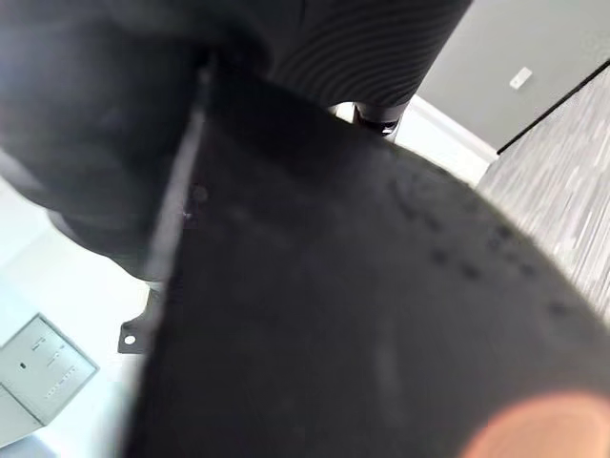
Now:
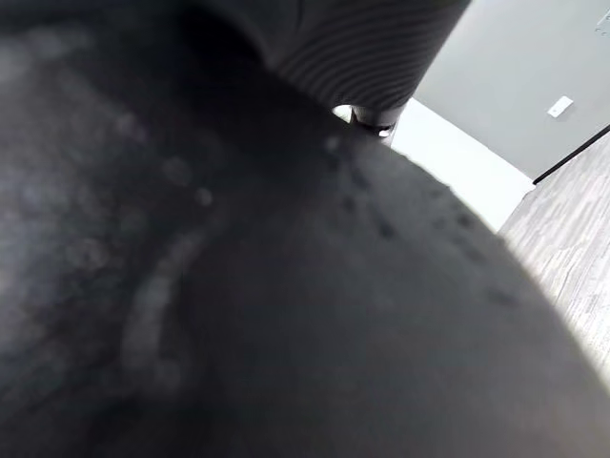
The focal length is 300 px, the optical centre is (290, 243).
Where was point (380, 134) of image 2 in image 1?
on the gripper
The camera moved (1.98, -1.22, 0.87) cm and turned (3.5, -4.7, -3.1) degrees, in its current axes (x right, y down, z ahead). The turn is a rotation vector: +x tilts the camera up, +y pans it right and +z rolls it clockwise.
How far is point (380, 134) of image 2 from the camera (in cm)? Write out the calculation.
Match in image 1: it moves with the camera, so can't triangulate
Depth ≈ 10.0 cm
